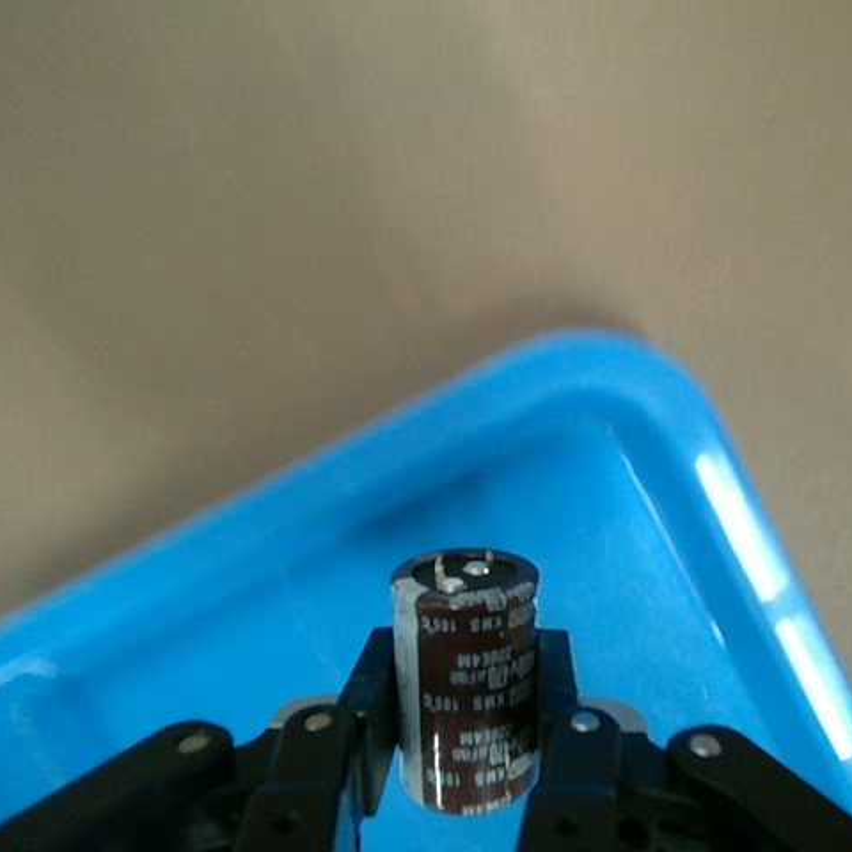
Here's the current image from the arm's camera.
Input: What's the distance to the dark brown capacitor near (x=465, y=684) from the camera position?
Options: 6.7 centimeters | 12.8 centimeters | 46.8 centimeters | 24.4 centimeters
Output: 12.8 centimeters
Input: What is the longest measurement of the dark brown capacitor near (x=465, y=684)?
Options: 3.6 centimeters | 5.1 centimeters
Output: 5.1 centimeters
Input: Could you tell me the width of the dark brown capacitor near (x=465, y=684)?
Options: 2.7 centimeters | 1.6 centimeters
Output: 2.7 centimeters
